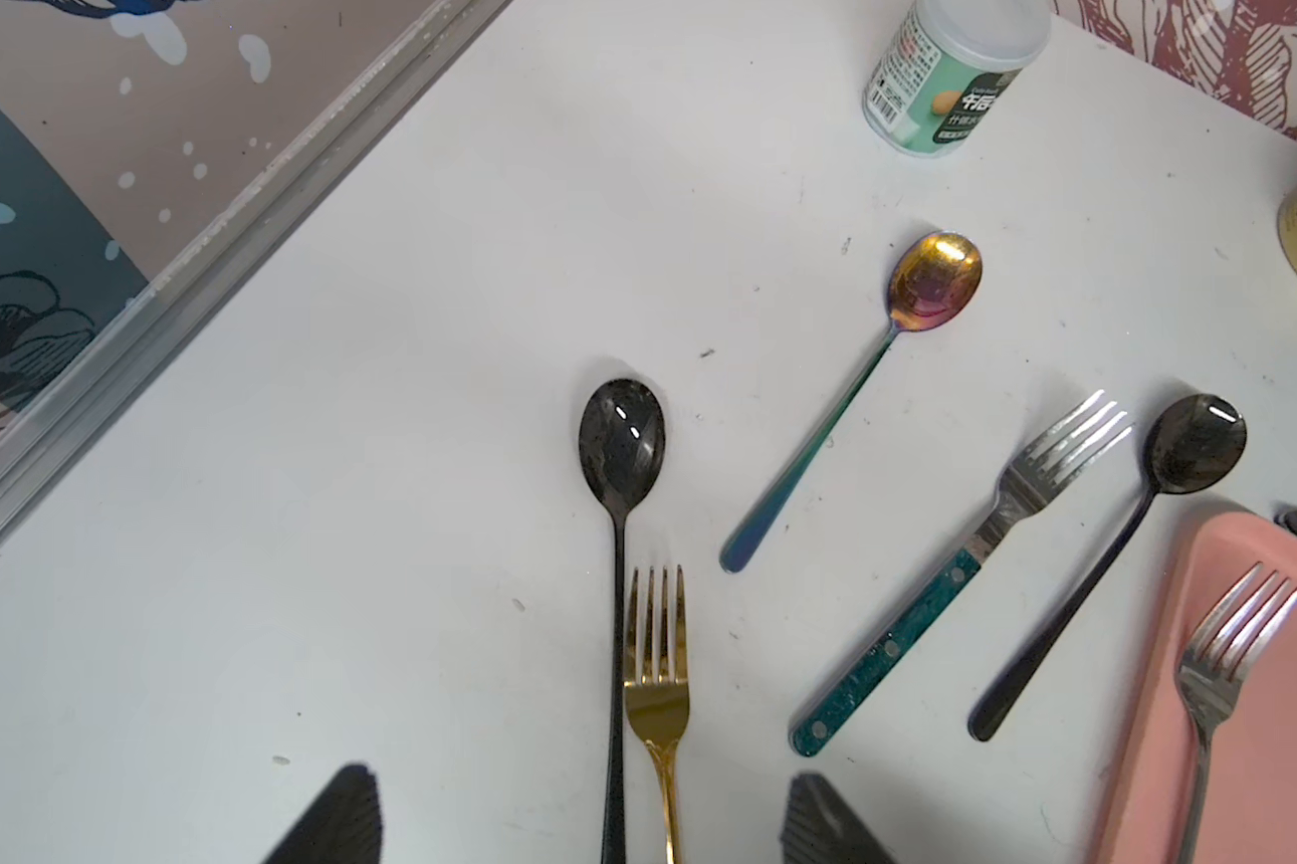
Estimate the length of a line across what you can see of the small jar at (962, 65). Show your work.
Physical span ≈ 6.3 cm
Opposite edges: (906, 15), (998, 96)
Apparent span = sqrt((998 - 906)^2 + (96 - 15)^2) = 123 px
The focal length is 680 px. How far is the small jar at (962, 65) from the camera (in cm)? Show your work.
Depth = focal length * physical span / apparent span = 680 * 6.3 / 123 = 34.8 cm
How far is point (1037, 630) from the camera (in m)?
0.305
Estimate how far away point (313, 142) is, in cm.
41.7
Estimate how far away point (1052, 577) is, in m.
0.315
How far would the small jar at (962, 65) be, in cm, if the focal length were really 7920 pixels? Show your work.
Depth = focal length * physical span / apparent span = 7920 * 6.3 / 123 = 405.7 cm
